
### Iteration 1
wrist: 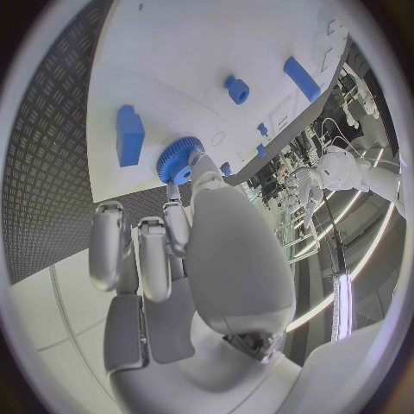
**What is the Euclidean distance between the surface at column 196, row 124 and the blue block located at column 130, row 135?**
7.4 centimetres.

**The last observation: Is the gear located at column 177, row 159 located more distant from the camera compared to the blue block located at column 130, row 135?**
Yep.

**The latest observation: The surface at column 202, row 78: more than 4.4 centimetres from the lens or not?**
Yep.


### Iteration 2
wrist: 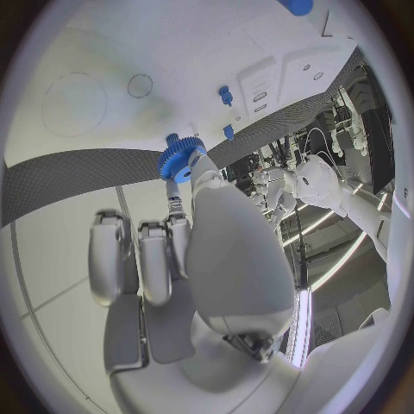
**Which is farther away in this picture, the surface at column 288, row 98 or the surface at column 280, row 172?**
The surface at column 280, row 172.

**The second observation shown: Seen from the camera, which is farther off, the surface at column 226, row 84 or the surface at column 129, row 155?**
The surface at column 129, row 155.

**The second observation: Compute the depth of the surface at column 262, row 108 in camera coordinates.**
17.8 centimetres.

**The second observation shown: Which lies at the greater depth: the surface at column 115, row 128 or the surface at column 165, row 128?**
The surface at column 165, row 128.

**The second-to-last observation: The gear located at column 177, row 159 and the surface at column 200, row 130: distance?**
3.5 centimetres.

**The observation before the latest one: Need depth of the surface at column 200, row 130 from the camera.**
11.6 centimetres.

